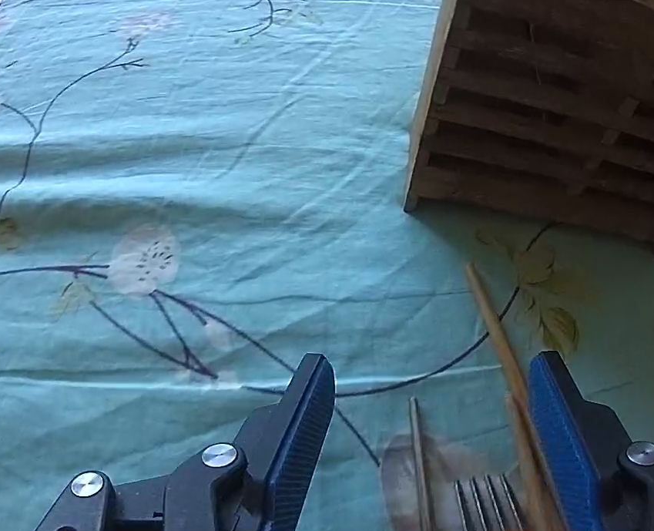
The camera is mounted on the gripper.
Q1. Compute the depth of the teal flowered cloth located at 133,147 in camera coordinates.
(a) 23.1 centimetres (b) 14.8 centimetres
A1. (a) 23.1 centimetres

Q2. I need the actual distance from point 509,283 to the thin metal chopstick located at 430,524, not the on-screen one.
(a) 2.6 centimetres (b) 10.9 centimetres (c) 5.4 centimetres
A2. (b) 10.9 centimetres

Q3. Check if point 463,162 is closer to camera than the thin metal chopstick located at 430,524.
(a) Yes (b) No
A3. (b) No

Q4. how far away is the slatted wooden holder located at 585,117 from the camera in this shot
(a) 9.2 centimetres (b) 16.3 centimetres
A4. (b) 16.3 centimetres

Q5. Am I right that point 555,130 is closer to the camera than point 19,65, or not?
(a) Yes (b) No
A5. (a) Yes

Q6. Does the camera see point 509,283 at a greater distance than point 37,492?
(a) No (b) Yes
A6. (b) Yes

